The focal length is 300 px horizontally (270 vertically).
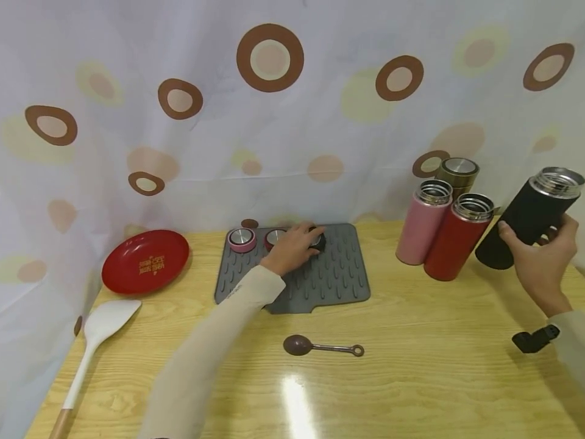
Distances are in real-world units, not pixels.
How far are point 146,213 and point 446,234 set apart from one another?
0.646m

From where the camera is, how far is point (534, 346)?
0.447m

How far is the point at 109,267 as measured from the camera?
66.2 cm

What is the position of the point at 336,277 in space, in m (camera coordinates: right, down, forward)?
(0.092, 0.135, 0.634)

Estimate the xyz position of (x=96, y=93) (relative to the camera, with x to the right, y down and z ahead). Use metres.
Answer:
(-0.314, -0.224, 0.475)

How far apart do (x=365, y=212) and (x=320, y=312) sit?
0.284 metres

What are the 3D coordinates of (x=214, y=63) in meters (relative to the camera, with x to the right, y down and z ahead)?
(-0.118, -0.262, 0.455)

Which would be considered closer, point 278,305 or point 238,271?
point 278,305

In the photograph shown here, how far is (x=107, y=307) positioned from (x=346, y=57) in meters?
0.676

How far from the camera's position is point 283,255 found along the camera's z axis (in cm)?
55.2

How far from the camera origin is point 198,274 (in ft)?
2.193

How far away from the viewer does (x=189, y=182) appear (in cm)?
63.6

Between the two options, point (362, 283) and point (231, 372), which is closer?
point (231, 372)

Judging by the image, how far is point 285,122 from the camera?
53.3cm

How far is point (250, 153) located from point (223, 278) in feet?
0.984

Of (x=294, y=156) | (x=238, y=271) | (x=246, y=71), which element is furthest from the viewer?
(x=238, y=271)

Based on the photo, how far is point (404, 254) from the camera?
646 millimetres

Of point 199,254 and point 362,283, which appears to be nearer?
point 362,283

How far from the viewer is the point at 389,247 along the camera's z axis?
69.1 cm

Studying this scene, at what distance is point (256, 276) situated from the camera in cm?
49.9

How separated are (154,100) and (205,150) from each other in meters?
0.125

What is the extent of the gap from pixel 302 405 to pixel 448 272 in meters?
0.375

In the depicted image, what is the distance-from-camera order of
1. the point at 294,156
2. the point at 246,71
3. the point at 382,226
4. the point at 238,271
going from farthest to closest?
the point at 382,226, the point at 238,271, the point at 294,156, the point at 246,71
